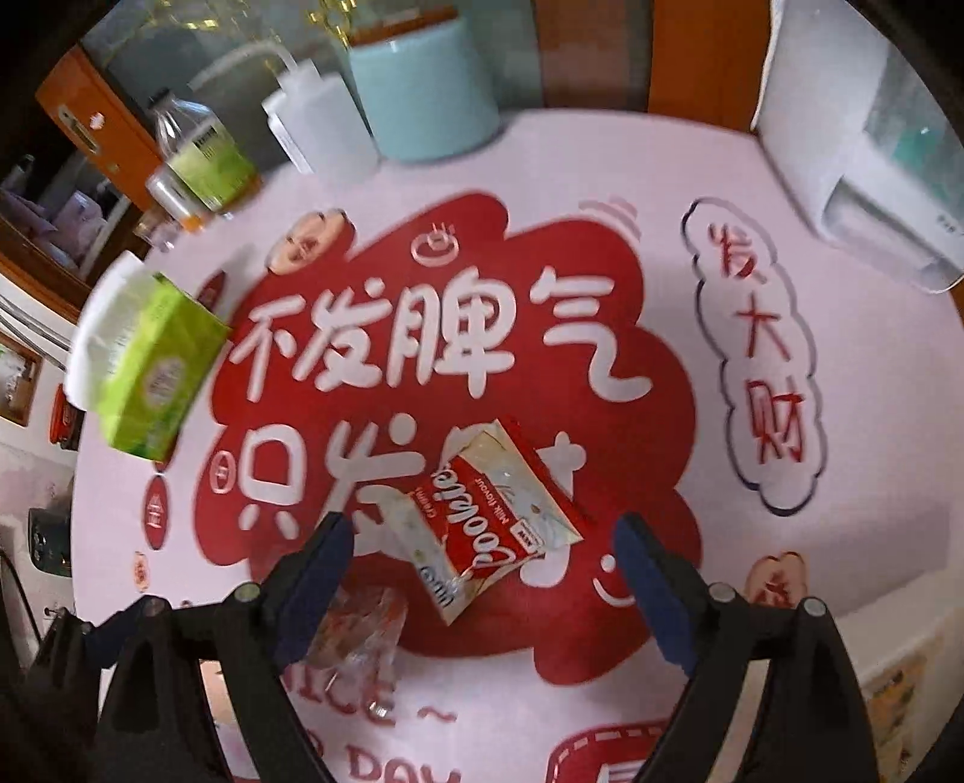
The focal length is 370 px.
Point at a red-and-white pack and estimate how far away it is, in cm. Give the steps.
Location: (493, 509)
Edge pixels: (411, 560), (548, 473)
Size in the image = √((548 - 411)² + (560 - 473)²) = 162 px
Actual size ≈ 7.4 cm
Distance from the camera = focal length · actual size / size in the image = 370 · 7.4 / 162 = 16.9 cm
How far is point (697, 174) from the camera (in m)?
0.212
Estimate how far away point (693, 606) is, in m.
0.066
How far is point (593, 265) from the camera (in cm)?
20.0
